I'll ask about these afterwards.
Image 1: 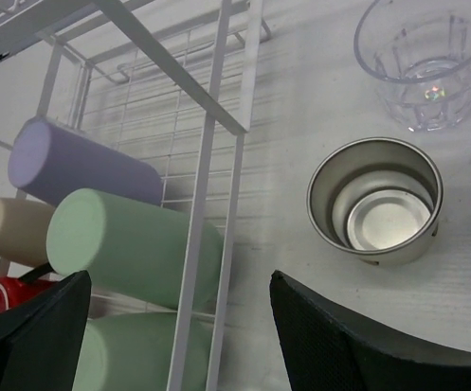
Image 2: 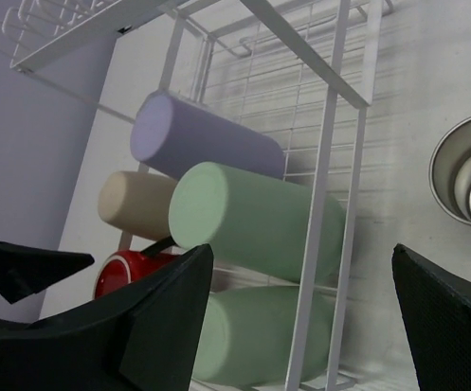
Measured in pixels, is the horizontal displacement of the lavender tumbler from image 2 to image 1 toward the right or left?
left

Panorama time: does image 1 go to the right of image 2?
yes

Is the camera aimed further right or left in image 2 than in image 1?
left

